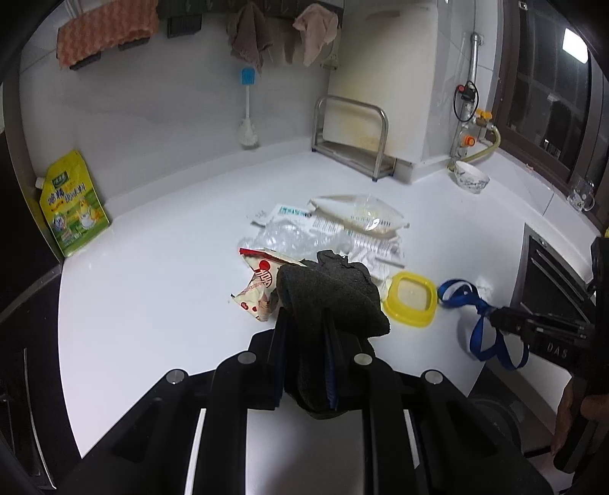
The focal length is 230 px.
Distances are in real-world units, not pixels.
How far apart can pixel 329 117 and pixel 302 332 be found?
1.871 feet

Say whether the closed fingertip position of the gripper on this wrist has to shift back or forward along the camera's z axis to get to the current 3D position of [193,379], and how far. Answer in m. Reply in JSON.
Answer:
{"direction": "back", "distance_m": 0.062}

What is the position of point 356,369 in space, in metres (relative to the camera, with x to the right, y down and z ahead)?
(0.018, 0.039, 0.072)

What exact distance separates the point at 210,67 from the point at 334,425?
576 millimetres

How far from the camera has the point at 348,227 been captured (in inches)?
12.60

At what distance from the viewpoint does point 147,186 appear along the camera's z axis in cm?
38.0

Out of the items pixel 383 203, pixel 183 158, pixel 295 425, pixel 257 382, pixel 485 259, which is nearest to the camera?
pixel 257 382

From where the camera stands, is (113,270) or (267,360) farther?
(113,270)

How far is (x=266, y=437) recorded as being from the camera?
0.15 meters

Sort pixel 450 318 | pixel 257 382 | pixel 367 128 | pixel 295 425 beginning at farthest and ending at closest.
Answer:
1. pixel 367 128
2. pixel 450 318
3. pixel 295 425
4. pixel 257 382

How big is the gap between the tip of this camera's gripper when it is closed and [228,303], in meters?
0.15

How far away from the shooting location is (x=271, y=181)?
46.5cm

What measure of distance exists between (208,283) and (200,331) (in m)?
0.07

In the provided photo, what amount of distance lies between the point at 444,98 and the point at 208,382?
68.1 centimetres

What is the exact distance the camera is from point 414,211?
1.375 ft

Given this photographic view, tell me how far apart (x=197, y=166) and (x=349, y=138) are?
35.3 centimetres

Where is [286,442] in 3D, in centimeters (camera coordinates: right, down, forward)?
(-1.6, 16.0, 15.3)

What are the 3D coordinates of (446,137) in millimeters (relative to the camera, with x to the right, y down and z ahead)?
(426, -356, 541)

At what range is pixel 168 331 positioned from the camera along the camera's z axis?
21.8cm

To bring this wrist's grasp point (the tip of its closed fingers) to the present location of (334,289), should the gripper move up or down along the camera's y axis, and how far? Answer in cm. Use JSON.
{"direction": "up", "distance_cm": 1.9}

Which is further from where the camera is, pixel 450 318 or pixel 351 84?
pixel 351 84

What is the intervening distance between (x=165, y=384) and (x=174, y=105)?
1.535 ft

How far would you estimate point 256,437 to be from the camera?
0.15 m

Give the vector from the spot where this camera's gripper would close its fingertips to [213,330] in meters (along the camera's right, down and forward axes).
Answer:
(-0.097, 0.045, 0.096)

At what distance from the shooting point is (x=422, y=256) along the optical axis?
1.080 feet

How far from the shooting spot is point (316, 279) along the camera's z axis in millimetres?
109
